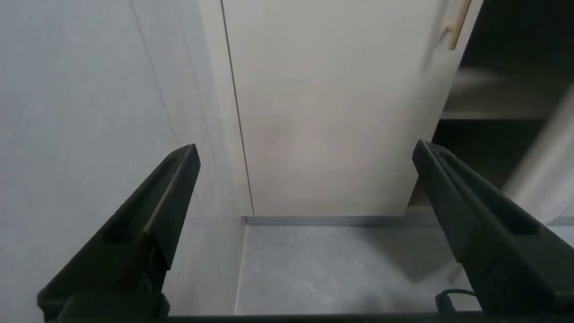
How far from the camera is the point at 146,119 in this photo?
0.884ft

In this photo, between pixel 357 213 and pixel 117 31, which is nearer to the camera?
pixel 117 31

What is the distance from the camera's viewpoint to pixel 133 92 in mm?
247

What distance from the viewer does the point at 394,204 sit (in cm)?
73.8

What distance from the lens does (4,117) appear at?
138mm

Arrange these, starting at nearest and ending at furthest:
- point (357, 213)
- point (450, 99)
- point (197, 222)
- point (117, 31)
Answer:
1. point (117, 31)
2. point (197, 222)
3. point (450, 99)
4. point (357, 213)

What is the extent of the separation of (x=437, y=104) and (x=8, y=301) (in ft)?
2.03

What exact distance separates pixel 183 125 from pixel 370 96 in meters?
0.35

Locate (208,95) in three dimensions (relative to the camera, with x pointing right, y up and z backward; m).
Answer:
(-0.127, 0.115, -0.476)

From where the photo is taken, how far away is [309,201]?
0.73m

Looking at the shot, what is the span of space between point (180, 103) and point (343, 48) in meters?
0.29

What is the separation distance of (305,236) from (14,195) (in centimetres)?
74.9

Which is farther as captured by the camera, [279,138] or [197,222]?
[279,138]

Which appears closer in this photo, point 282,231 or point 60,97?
point 60,97

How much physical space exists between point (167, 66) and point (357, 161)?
449mm

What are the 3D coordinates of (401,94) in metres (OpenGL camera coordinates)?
(0.215, 0.133, -0.538)

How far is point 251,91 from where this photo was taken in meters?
0.54

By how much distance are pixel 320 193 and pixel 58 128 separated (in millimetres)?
593

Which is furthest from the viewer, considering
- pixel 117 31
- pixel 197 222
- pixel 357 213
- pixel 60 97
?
pixel 357 213

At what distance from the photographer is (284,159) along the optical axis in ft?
2.11

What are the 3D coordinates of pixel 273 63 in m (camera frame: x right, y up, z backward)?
(-0.022, 0.177, -0.502)

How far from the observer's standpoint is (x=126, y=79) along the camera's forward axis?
0.24 m

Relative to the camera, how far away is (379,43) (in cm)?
47.6
